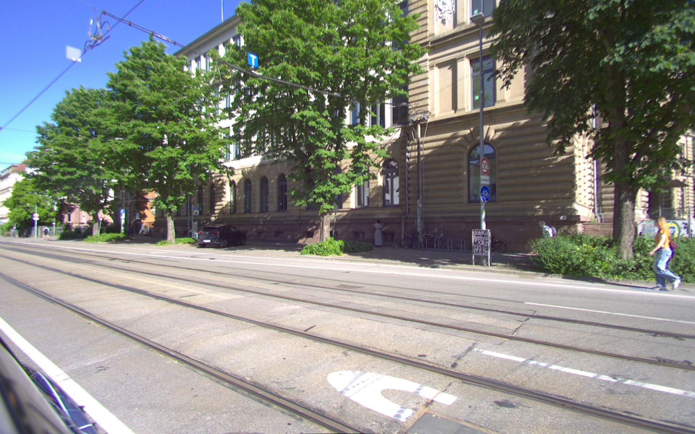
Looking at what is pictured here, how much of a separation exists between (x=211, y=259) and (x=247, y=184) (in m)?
15.7

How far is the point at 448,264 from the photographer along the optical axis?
1341cm

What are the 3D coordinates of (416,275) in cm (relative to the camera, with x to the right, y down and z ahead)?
(228, 179, 1105)

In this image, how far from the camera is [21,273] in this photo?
39.8ft

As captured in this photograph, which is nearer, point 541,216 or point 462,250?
point 541,216

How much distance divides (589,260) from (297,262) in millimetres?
10399

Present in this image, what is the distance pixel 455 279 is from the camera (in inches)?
394

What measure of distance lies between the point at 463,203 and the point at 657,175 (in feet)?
31.0

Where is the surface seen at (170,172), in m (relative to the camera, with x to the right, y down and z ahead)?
(-12.47, -3.05, 26.21)

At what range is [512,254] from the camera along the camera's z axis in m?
16.7

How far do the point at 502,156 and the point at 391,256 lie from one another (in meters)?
7.34

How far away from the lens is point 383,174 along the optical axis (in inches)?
903

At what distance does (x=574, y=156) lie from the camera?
15.9 meters

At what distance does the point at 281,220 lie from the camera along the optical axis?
92.3 feet

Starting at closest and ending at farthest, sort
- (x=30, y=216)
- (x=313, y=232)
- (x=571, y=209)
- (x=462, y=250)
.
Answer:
1. (x=571, y=209)
2. (x=462, y=250)
3. (x=313, y=232)
4. (x=30, y=216)

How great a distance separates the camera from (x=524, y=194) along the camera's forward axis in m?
17.1

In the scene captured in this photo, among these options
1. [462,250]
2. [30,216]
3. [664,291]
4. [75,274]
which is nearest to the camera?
[664,291]

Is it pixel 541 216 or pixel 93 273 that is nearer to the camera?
pixel 93 273

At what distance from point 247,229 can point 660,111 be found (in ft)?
88.5

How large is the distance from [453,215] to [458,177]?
1.94m

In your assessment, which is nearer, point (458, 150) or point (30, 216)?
point (458, 150)

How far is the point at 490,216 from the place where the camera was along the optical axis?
1796 centimetres

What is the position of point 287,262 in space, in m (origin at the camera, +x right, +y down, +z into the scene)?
(-2.42, 1.97, 15.86)
